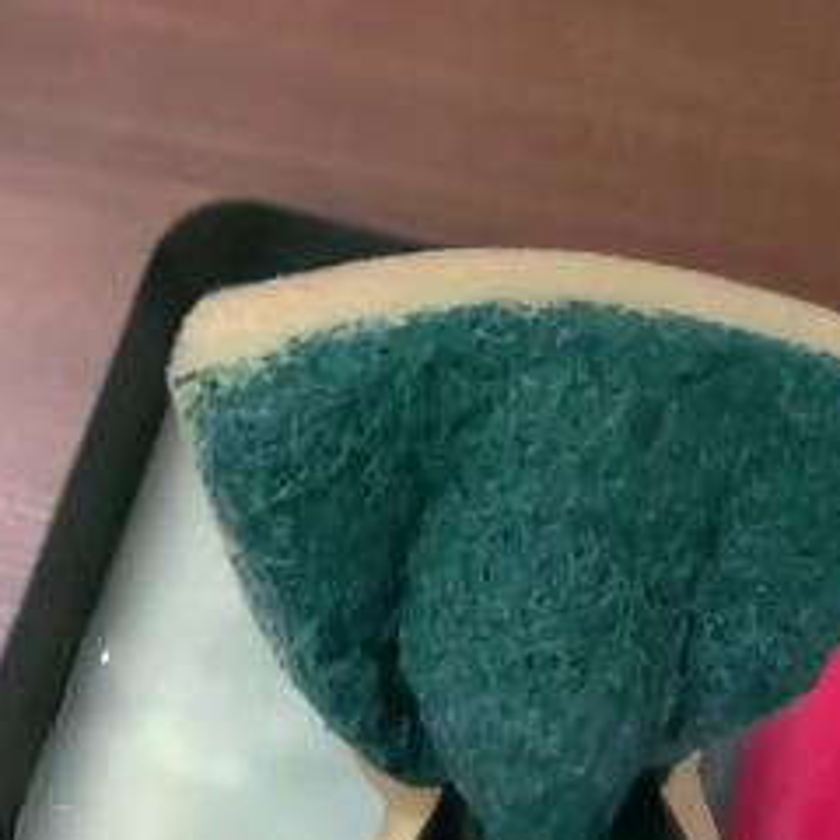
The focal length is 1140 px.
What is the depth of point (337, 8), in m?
0.409
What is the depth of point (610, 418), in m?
0.076
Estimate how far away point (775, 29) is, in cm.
43.4
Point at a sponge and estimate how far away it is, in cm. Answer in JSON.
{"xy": [568, 460], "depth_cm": 7.6}
